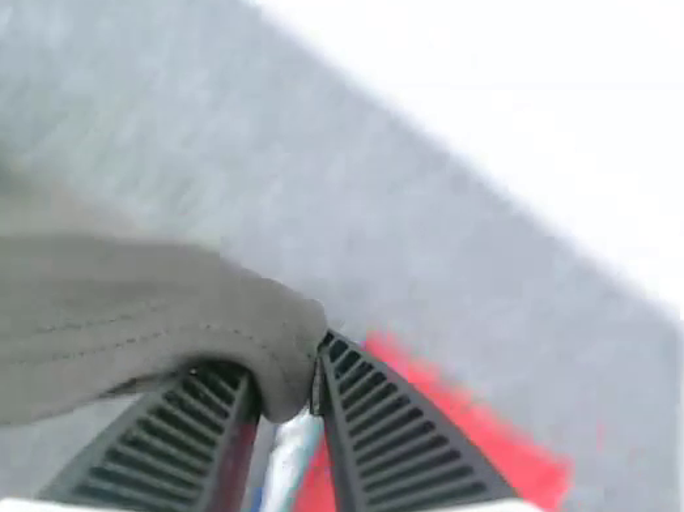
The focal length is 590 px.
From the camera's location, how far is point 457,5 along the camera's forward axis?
1.495 ft

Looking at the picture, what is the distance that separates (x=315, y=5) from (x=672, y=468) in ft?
1.68

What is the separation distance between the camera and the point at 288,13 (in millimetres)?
490

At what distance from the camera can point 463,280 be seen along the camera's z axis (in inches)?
19.36

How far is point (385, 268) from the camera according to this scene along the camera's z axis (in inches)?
17.90

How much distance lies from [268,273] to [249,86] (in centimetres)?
15.2

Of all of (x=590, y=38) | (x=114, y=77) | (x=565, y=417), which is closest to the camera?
(x=114, y=77)

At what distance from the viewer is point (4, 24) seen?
14.57 inches

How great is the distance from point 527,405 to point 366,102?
11.25 inches

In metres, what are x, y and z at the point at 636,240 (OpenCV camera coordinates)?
(0.289, -0.015, 0.583)

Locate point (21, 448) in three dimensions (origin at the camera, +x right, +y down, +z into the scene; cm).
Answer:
(-16.1, 9.7, 29.9)

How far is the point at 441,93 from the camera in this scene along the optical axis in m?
0.52

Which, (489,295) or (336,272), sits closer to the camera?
(336,272)

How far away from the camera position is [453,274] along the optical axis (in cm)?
48.8

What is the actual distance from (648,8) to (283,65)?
271mm

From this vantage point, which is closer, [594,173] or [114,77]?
[114,77]

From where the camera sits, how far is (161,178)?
1.272ft
